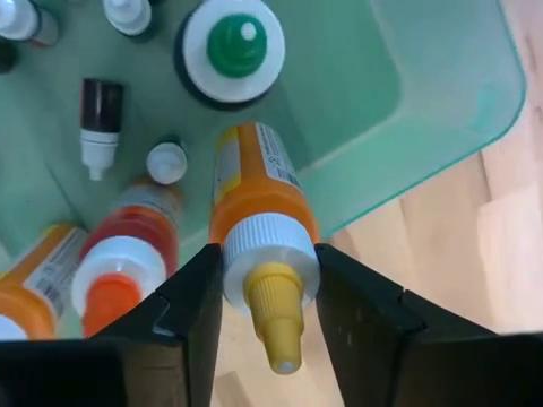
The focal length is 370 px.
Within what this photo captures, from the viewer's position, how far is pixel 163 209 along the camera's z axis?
0.493 feet

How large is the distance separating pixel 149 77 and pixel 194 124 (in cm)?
3.2

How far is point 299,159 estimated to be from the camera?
208mm

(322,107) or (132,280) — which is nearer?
(132,280)

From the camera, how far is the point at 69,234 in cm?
17.9

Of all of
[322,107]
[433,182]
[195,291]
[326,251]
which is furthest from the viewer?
[433,182]

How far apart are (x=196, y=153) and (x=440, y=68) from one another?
126 millimetres

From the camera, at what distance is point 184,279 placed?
81 millimetres

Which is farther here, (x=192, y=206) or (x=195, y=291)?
(x=192, y=206)

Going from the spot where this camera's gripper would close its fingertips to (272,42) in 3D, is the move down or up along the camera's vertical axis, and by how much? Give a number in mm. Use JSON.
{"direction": "up", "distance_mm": 60}

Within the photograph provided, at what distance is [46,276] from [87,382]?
0.131 m

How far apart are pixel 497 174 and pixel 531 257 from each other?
67 millimetres

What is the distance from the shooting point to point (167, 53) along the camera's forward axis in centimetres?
17.9

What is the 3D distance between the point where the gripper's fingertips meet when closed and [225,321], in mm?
135

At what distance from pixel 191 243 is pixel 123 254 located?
99 millimetres

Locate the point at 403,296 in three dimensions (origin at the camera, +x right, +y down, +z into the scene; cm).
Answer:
(2.7, 1.9, 7.7)

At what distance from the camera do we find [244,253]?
0.303 feet

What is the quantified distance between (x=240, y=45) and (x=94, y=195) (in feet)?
0.456

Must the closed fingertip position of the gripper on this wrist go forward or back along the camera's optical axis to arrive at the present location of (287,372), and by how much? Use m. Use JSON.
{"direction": "back", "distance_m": 0.030}

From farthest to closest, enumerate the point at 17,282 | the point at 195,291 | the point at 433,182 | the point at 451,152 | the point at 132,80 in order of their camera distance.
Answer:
the point at 433,182 > the point at 132,80 > the point at 451,152 > the point at 17,282 > the point at 195,291

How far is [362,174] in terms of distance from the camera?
217mm

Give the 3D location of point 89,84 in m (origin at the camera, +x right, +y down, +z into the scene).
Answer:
(-0.083, -0.055, 0.162)

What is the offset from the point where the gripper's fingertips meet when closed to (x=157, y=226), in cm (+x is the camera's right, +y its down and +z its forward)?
(-4.3, -1.0, 2.2)

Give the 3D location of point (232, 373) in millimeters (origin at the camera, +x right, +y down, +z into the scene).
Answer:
(-26, 112, 240)

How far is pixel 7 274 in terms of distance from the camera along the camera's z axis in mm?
135

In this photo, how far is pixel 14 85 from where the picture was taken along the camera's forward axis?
0.169m

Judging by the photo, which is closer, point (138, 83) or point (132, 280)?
point (132, 280)
